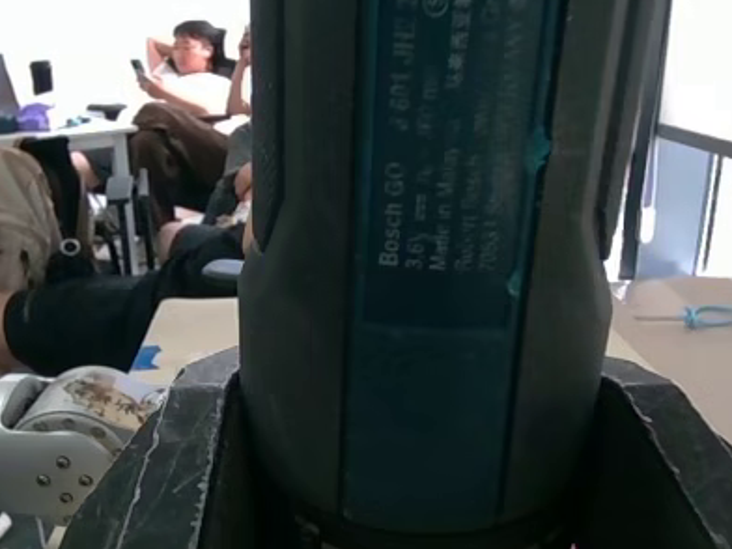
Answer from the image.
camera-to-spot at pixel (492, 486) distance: 7 cm
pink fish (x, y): pink fish not visible
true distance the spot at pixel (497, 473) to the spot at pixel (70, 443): 27 cm
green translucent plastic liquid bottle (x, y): no green translucent plastic liquid bottle visible
